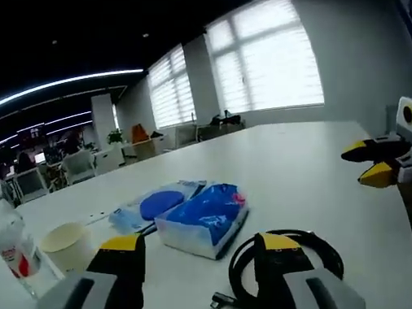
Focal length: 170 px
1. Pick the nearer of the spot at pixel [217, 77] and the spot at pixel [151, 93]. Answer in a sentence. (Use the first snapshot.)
Of the spot at pixel [217, 77] and the spot at pixel [151, 93], the shallower in depth is the spot at pixel [217, 77].
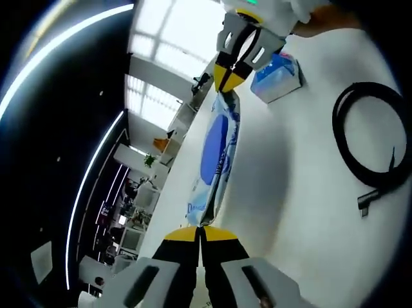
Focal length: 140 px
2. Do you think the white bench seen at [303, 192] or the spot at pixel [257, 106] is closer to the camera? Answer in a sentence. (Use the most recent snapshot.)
Depth-wise, of the white bench seen at [303, 192] and the spot at pixel [257, 106], the nearer is the white bench seen at [303, 192].
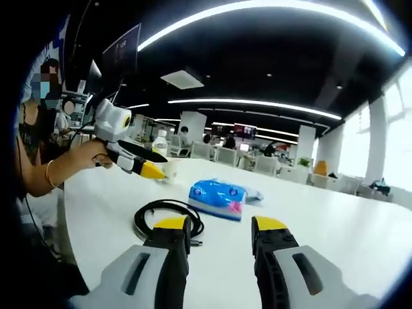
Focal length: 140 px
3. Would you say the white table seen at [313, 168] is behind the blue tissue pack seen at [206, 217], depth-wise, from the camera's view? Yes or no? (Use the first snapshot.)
yes
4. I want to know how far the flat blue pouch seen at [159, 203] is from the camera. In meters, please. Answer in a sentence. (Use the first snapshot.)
The z-distance from the camera to the flat blue pouch seen at [159, 203] is 0.36 m.
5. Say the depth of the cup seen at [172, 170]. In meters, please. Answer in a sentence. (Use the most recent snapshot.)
The cup seen at [172, 170] is at a depth of 0.46 m.
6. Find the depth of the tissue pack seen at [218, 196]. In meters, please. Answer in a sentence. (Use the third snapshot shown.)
The camera sees the tissue pack seen at [218, 196] at a depth of 0.32 m.
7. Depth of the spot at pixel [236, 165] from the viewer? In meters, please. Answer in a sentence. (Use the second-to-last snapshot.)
Looking through the camera, the spot at pixel [236, 165] is about 0.27 m away.
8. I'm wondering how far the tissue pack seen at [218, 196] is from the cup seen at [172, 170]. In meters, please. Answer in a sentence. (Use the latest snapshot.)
The straight-line distance between the cup seen at [172, 170] and the tissue pack seen at [218, 196] is 0.21 m.
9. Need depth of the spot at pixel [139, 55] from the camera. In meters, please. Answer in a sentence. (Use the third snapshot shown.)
Along the camera's viewing axis, the spot at pixel [139, 55] is 2.34 m out.
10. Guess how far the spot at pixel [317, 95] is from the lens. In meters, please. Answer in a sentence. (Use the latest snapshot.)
The spot at pixel [317, 95] is at a depth of 2.62 m.
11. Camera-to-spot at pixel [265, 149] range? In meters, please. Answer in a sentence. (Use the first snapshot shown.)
The camera sees the spot at pixel [265, 149] at a depth of 0.73 m.
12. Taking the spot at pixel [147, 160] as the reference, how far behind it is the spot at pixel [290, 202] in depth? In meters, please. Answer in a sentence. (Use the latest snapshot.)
The spot at pixel [290, 202] is farther from the camera than the spot at pixel [147, 160] by 0.21 m.
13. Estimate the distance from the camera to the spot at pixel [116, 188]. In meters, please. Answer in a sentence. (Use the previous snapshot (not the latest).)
Along the camera's viewing axis, the spot at pixel [116, 188] is 4.36 m out.
